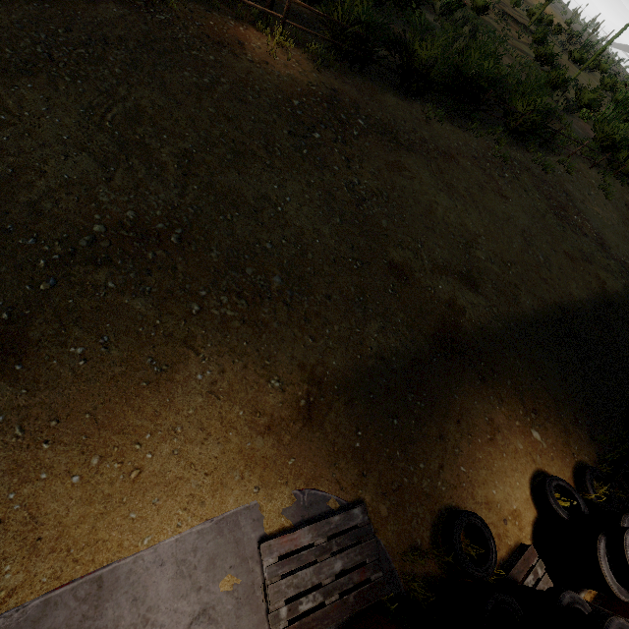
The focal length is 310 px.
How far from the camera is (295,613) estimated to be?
9.12 ft

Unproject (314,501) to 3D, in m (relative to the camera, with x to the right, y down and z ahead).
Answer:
(0.01, 2.01, 3.38)

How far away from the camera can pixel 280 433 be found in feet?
11.6

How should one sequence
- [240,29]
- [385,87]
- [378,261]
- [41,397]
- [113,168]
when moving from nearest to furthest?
[41,397], [113,168], [378,261], [240,29], [385,87]

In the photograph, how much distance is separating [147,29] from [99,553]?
8179 mm

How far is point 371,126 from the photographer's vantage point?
7.94m

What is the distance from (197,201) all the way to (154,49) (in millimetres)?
3703

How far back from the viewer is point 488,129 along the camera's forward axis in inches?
485

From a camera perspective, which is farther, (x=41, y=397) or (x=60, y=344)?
(x=60, y=344)

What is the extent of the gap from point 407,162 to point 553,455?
6.80 meters

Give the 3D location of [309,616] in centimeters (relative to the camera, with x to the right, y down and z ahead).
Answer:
(-5, 270, 281)

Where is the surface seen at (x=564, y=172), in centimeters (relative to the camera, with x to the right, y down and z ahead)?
(1134, -644, 1426)

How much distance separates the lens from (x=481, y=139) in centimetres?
1144

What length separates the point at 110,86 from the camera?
4.77 meters

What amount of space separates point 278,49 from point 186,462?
9.44 meters

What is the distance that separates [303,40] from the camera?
881cm

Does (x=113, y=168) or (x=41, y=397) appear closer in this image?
(x=41, y=397)

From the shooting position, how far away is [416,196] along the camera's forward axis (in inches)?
282

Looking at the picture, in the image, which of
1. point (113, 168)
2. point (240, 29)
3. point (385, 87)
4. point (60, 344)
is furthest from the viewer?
point (385, 87)

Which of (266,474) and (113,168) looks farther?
(113,168)

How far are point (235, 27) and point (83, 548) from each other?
1001 centimetres

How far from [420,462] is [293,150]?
18.4 feet

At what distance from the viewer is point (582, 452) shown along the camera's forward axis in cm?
559
